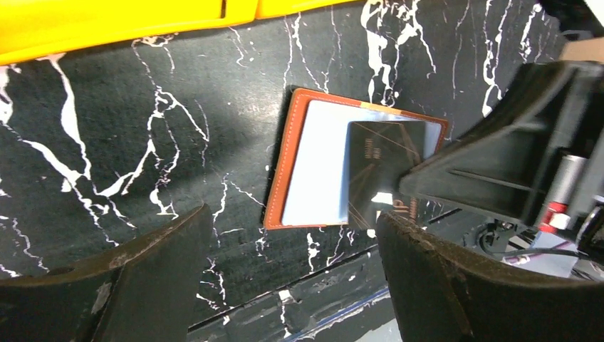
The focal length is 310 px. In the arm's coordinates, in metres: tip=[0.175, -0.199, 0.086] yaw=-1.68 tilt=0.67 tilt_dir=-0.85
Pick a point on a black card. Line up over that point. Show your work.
Black card: at (387, 142)
Spot straight below the gripper: (242, 163)
Offset right in the picture ≈ 0.102 m
Offset up in the picture ≈ 0.008 m
Picture right, in the arm's axes = (cos(yaw), sin(yaw)) = (cos(-1.68), sin(-1.68)) = (-0.109, -0.994)
Picture up, in the arm's axes = (-sin(yaw), cos(yaw)) = (0.994, -0.109)
Move = offset right · picture right + offset up · picture up = 0.102 · (-0.109, -0.994) + 0.008 · (0.994, -0.109) = (-0.003, -0.102) m
New position = tip + move = (0.175, -0.199) + (-0.003, -0.102) = (0.172, -0.301) m
Distance to move = √((-0.003)² + (-0.102)²) = 0.102 m
Already lined up (within 0.02 m)? 0.102 ≥ 0.02, so no
